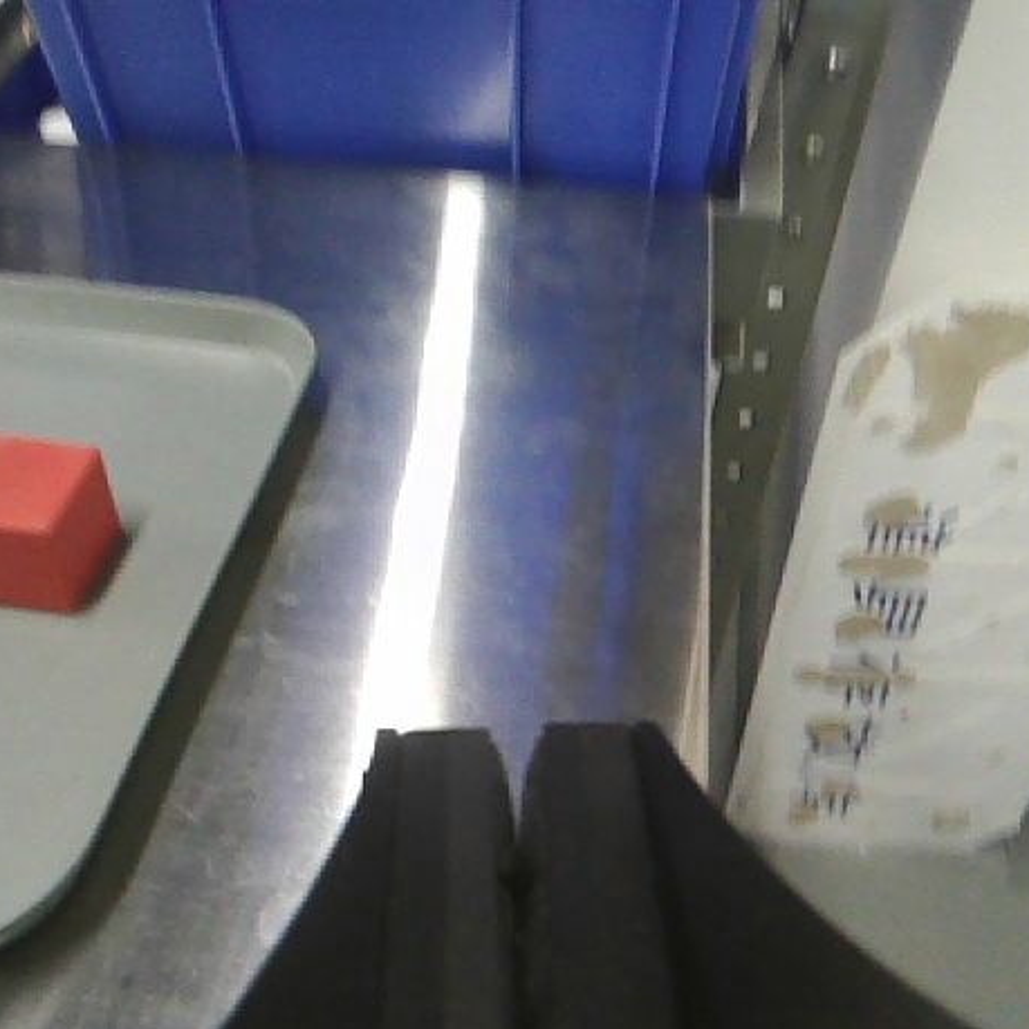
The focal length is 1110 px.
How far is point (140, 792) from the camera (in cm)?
26.8
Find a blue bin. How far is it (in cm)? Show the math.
Location: (608, 90)
Opposite edges: (61, 95), (740, 95)
Span in the image = 740 - 61 = 679 px
Actual span: about 30.2 cm
Depth = focal length * actual span / span in the image = 1110 * 30.2 / 679 = 49.4 cm
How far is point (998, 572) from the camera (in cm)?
92.3
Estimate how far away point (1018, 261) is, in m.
0.717
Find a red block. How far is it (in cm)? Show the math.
Location: (25, 527)
Opposite edges: (12, 603), (33, 439)
Span in the image = sqrt((33 - 12)^2 + (603 - 439)^2) = 165 px
Actual span: about 4.5 cm
Depth = focal length * actual span / span in the image = 1110 * 4.5 / 165 = 30.3 cm
